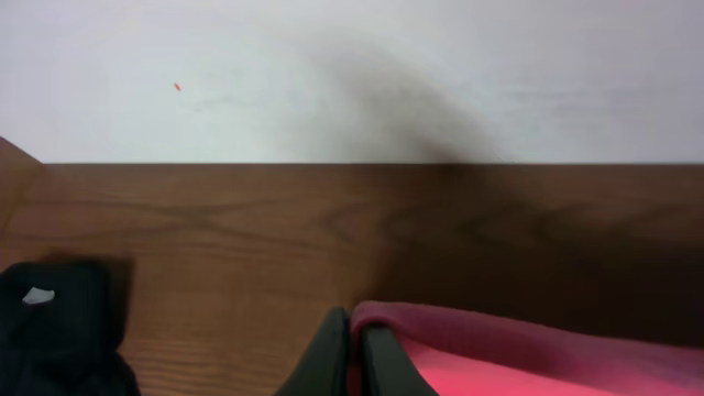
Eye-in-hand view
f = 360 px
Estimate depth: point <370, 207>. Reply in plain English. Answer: Its depth is about 52.7 cm.
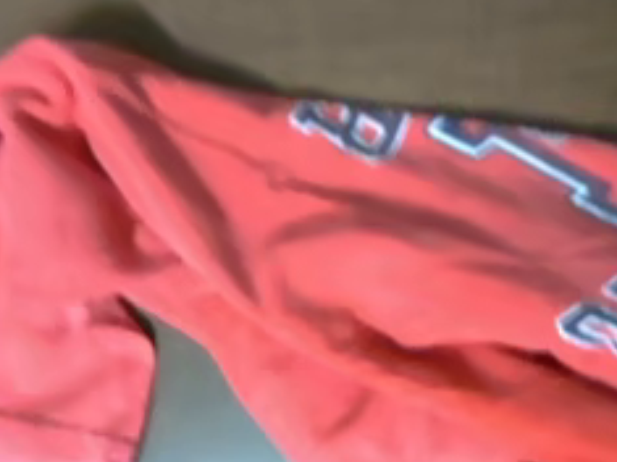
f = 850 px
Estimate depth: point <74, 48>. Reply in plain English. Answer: Its depth is about 40.3 cm.
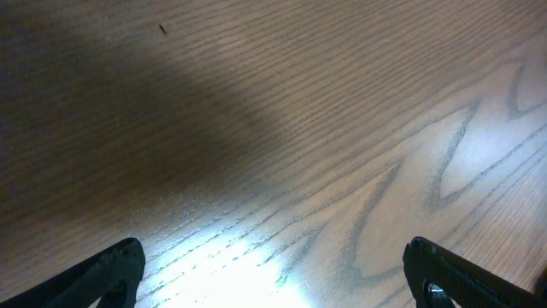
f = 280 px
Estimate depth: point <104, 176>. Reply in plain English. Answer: Its depth is about 13.2 cm.
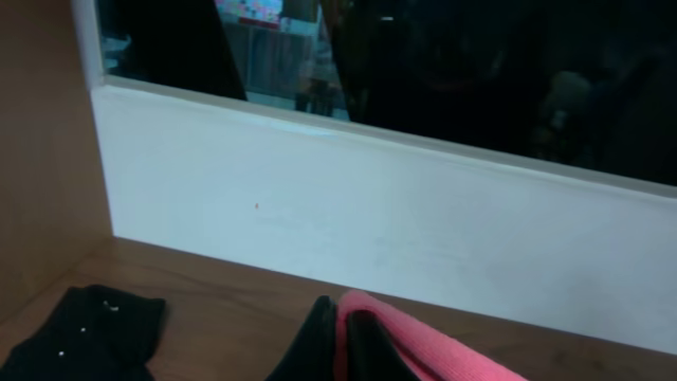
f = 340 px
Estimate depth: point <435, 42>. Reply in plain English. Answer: Its depth is about 62.5 cm.
